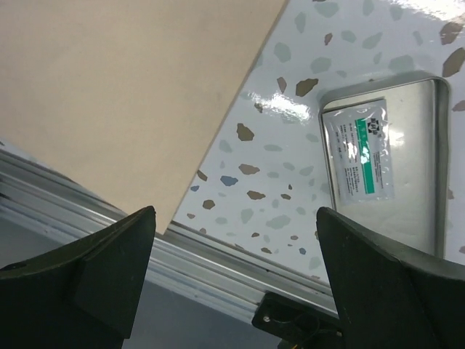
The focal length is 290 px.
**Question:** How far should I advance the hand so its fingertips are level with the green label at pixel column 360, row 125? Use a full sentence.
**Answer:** Depth-wise, along the approach, the green label at pixel column 360, row 125 lies in front of the fingers by 103 millimeters.

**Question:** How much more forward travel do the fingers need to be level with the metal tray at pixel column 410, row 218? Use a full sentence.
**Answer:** Only counting the approach direction, the metal tray at pixel column 410, row 218 is forward of the fingertip plane by 63 millimeters.

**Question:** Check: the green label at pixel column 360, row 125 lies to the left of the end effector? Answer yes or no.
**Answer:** No.

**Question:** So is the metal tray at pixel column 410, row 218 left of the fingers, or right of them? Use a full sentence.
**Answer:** For alignment with the metal tray at pixel column 410, row 218, the direction of travel is right.

